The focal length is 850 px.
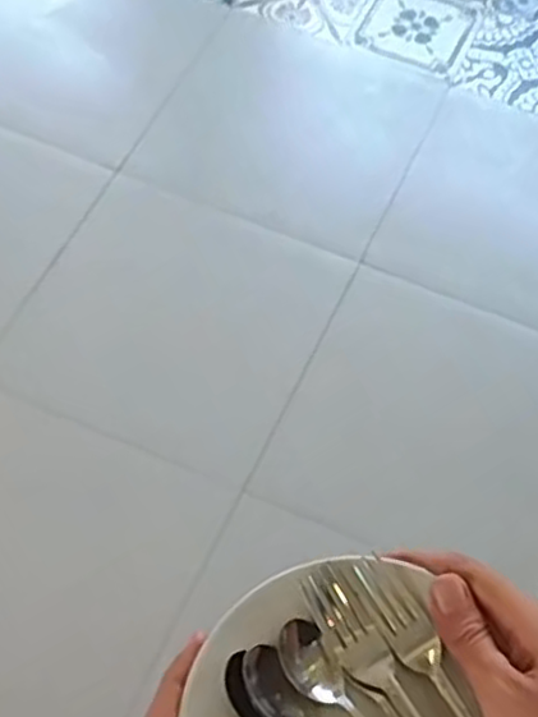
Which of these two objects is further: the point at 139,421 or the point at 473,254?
the point at 473,254

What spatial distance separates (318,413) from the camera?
190.4 centimetres

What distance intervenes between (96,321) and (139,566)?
50.9 cm

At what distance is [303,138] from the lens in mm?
2197

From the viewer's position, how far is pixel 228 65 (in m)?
2.32

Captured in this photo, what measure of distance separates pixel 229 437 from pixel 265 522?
0.20 metres

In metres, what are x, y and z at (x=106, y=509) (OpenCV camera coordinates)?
(-0.320, 0.305, 1.705)

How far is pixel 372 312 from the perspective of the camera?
6.353 feet

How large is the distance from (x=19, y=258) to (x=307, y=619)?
1629 mm

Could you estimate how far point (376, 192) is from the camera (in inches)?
82.12

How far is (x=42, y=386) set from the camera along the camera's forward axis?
1.75m

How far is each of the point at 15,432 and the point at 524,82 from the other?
153.5 cm

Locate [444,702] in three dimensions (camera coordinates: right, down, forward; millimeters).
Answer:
(84, 165, 387)

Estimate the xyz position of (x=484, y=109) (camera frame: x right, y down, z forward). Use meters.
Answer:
(0.548, -0.615, 2.215)

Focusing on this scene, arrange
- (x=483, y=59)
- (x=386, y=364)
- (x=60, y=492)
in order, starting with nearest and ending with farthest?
(x=60, y=492), (x=386, y=364), (x=483, y=59)

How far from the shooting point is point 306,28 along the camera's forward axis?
238.6cm

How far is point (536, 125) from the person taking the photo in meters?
2.18

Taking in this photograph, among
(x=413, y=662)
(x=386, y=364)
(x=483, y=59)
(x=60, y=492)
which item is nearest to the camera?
(x=413, y=662)

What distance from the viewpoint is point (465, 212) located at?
6.792 feet

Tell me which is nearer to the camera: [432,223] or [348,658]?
[348,658]

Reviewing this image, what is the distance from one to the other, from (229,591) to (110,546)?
0.26 metres

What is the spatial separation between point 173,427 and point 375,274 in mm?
576
